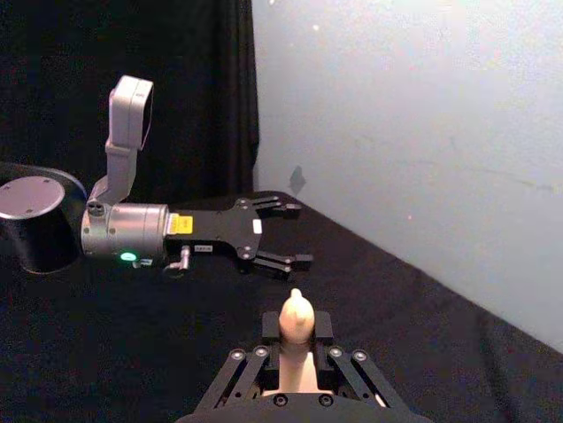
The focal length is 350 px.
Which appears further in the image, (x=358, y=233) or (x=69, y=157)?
(x=69, y=157)

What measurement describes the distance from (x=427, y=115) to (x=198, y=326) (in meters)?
0.421

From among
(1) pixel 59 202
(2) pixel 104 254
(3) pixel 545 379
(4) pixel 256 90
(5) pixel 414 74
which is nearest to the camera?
(1) pixel 59 202

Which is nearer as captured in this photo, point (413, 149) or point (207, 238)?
point (207, 238)

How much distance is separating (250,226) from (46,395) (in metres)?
0.244

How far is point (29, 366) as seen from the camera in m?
0.345

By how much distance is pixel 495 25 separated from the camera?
0.401m

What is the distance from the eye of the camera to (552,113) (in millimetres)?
368

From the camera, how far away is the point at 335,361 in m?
0.129

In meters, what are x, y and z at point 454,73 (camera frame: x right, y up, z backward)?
(0.226, 0.180, -0.453)

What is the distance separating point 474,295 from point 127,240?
17.65 inches

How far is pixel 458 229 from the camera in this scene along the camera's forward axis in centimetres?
48.5

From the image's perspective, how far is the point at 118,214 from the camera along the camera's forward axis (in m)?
0.329

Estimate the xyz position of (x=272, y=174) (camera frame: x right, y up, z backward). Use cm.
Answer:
(-2.5, 10.0, -94.0)

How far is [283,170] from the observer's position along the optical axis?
2.898 feet

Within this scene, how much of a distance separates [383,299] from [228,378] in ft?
1.302

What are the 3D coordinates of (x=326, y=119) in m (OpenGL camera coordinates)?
(0.089, 0.184, -0.698)

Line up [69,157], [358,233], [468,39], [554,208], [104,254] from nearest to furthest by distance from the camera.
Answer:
[104,254], [554,208], [468,39], [358,233], [69,157]

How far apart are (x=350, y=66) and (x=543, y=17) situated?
299 mm

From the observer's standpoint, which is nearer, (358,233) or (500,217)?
(500,217)

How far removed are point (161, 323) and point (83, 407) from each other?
12.2 cm

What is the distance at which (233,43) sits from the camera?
879mm

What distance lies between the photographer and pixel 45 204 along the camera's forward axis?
0.302 meters
